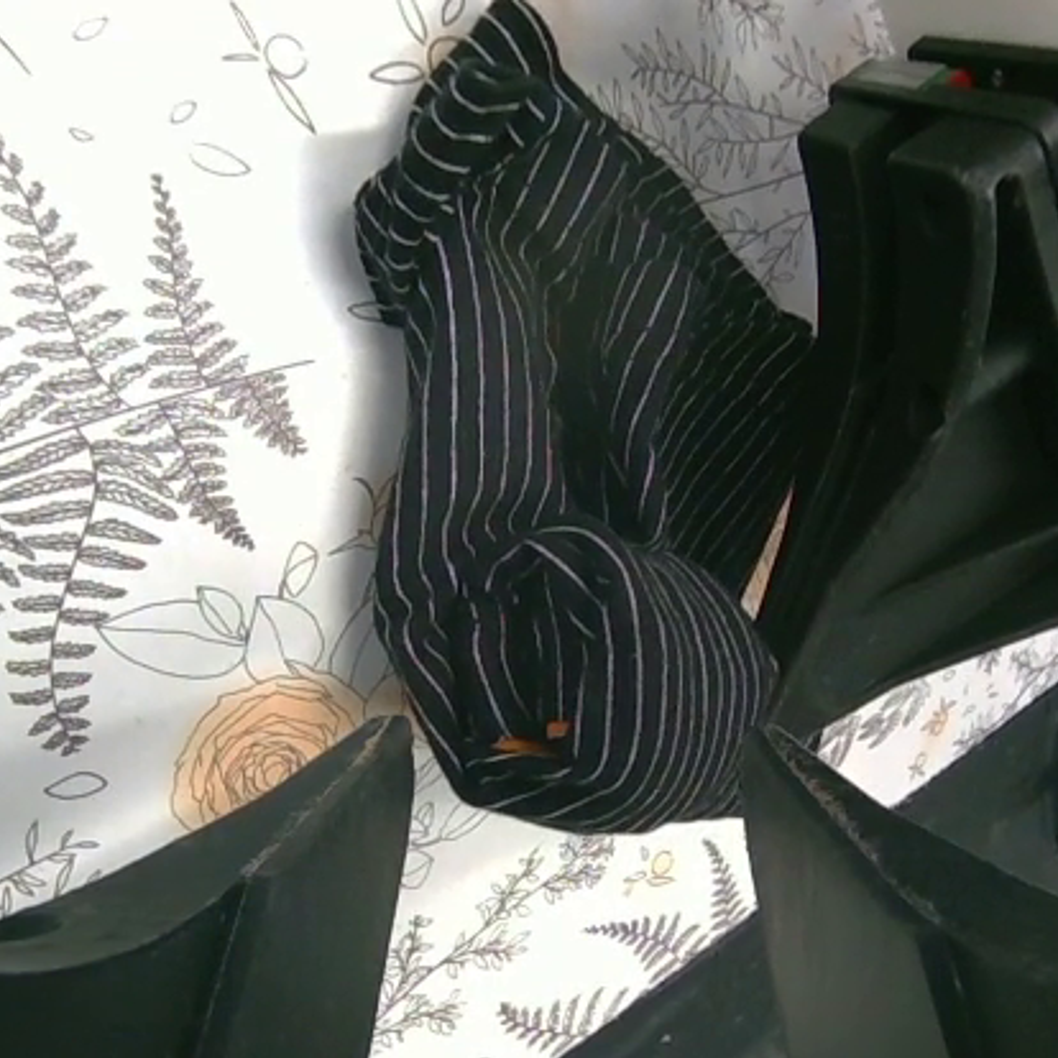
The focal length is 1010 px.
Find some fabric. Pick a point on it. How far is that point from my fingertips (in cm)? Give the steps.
Where the fingertips would meet: at (573, 744), depth ≈ 14.9 cm
Fabric: at (599, 448), depth ≈ 20.4 cm
Forward = object depth − fingertip depth = 20.4 − 14.9 = 5.5 cm
Right of the fingertips ≈ 0.5 cm
Down from the fingertips ≈ -5.3 cm
Straight-line distance = √(forward² + right² + down²) = √(5.5² + 0.5² + (-5.3)²) = 7.7 cm
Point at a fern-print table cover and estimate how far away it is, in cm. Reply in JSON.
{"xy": [95, 382], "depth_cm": 15.6}
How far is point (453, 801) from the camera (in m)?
0.221
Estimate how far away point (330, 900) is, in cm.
10.4
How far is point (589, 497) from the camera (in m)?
0.206
